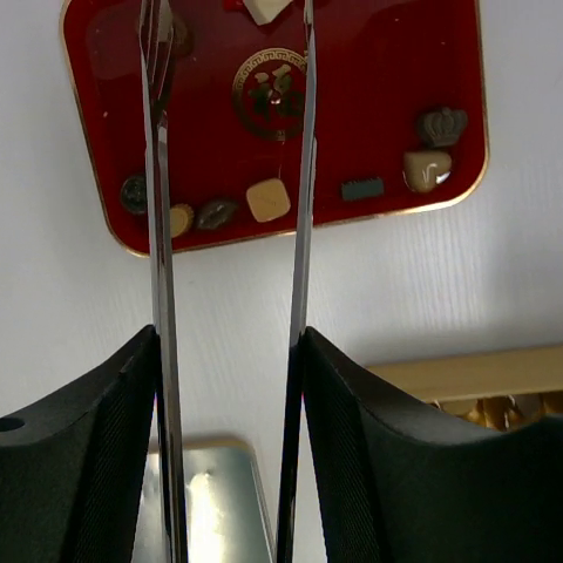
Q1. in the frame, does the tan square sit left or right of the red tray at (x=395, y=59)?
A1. Left.

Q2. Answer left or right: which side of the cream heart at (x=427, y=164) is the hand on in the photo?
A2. Left.

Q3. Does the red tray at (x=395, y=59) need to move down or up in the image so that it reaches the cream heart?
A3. Down.

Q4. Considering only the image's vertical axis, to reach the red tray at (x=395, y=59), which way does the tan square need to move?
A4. Up.

